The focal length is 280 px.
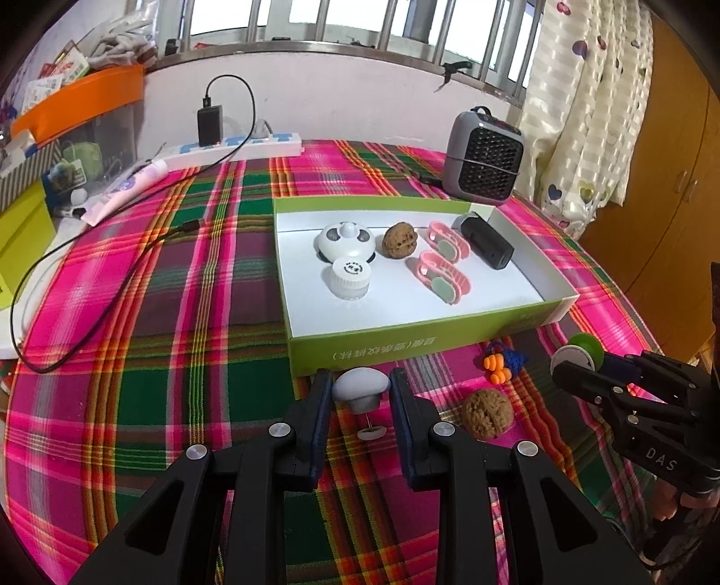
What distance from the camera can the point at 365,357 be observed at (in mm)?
148

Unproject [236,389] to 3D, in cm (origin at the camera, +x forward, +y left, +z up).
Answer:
(13.6, 6.8, -4.6)

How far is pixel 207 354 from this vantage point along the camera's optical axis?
14.6cm

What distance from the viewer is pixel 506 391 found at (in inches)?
6.23

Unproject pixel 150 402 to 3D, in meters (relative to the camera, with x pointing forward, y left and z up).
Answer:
(0.117, 0.118, -0.055)

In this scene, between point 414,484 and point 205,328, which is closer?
point 414,484

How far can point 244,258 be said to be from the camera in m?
0.206

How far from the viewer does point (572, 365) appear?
130 mm

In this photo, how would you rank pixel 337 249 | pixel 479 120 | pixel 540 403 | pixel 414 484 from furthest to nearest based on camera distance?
1. pixel 479 120
2. pixel 337 249
3. pixel 540 403
4. pixel 414 484

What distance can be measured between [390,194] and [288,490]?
331 millimetres

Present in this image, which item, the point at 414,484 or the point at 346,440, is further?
the point at 346,440

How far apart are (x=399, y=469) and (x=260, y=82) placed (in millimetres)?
632

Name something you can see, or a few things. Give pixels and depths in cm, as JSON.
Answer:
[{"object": "pale mushroom-shaped knob", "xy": [362, 385], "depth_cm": 10.9}]

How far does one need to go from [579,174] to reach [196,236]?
36.96 inches

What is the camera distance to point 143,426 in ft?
0.350

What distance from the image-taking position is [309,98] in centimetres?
45.0

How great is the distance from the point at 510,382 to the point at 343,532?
0.457 feet

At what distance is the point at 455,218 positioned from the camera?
0.276 m
